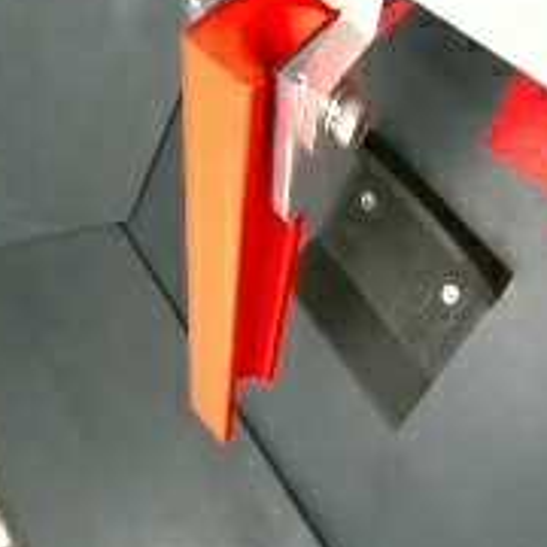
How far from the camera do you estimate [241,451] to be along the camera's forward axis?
431 millimetres

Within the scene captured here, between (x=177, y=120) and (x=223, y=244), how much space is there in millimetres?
337

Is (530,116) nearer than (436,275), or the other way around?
(530,116)

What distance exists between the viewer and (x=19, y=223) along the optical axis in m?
0.485

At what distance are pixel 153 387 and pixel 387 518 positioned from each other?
222 mm

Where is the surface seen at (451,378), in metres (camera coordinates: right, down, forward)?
(0.126, 0.056, 0.348)

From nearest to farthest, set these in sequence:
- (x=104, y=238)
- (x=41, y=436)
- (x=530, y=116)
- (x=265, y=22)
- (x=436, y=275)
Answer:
(x=265, y=22) < (x=530, y=116) < (x=436, y=275) < (x=41, y=436) < (x=104, y=238)

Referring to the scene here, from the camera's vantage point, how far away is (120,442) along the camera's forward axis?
0.432m

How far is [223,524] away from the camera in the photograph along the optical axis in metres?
0.411

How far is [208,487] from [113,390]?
0.375 ft

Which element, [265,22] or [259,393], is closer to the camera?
[265,22]

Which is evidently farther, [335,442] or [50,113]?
[50,113]

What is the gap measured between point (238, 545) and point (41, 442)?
0.643 ft

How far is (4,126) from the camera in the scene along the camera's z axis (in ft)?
1.435

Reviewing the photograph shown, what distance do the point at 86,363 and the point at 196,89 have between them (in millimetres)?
388

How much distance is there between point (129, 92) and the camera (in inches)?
17.11

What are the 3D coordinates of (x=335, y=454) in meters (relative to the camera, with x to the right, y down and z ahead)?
(0.051, 0.112, 0.402)

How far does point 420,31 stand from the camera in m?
0.333

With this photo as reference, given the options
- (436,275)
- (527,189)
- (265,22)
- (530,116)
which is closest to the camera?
(265,22)

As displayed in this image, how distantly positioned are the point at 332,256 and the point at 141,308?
0.684ft

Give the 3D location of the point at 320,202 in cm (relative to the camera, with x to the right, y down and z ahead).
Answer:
(3.7, -4.3, 38.5)

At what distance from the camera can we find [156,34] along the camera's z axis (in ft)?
1.358

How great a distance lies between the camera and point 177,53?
42.3 cm
